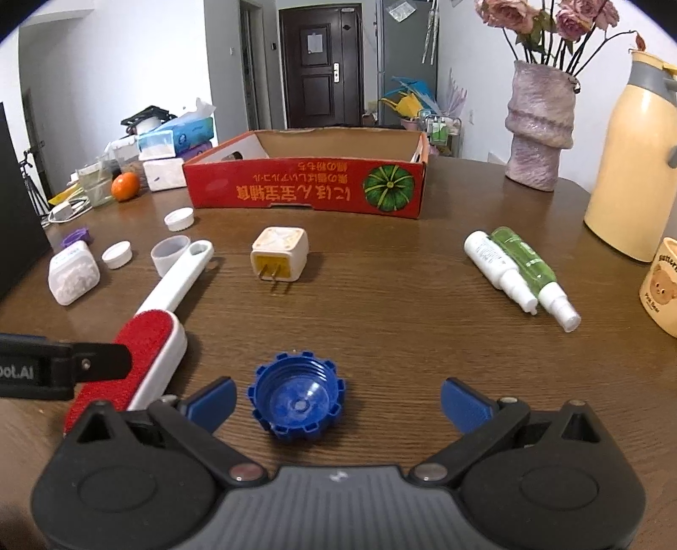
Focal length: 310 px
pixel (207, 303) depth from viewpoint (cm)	26.1
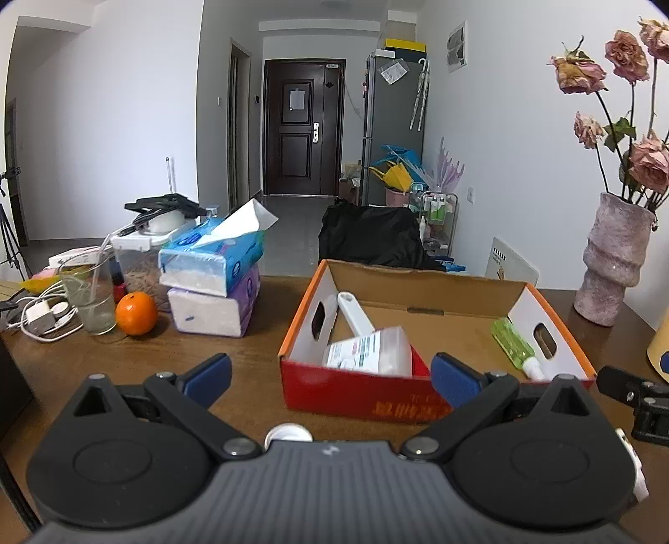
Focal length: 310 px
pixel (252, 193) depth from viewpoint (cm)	421.5
